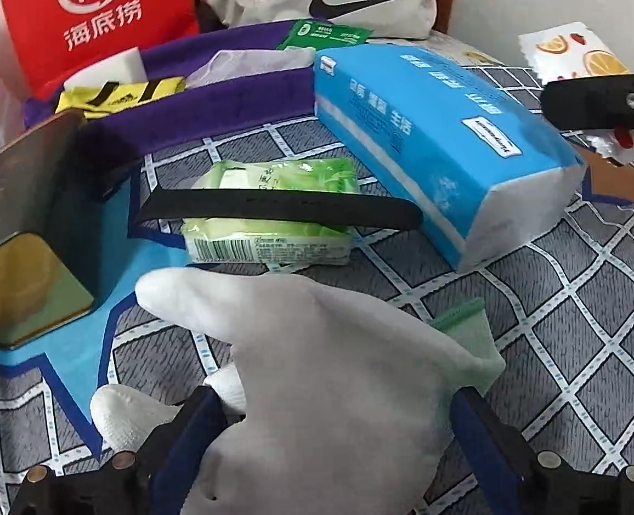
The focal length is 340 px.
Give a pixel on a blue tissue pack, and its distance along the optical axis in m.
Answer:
[442,140], 0.124 m

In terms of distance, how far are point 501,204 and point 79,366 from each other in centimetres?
19.1

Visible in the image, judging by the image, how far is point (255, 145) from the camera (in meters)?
0.212

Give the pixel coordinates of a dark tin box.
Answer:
[20, 233]

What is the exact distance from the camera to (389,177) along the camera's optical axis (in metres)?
0.175

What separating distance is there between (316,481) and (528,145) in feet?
0.507

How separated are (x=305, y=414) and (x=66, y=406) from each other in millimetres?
112

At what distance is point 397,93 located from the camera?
148 mm

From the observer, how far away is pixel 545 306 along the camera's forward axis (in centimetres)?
13.6

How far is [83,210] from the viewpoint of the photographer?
14.7 centimetres

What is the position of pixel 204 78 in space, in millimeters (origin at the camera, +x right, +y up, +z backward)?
(-106, 172, -274)

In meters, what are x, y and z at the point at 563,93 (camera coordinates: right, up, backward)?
(0.082, 0.060, -0.082)

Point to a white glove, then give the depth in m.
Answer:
(310, 403), 0.087 m

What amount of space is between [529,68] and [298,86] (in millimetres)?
338

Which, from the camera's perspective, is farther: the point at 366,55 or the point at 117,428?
the point at 366,55

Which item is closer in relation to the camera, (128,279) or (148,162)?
(128,279)

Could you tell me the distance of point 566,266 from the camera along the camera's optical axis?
5.88 inches

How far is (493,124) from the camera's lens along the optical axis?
0.129m

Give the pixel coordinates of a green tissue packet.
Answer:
[270,247]

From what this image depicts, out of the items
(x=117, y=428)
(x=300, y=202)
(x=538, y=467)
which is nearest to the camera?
(x=538, y=467)

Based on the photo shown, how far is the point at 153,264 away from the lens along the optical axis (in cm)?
15.3
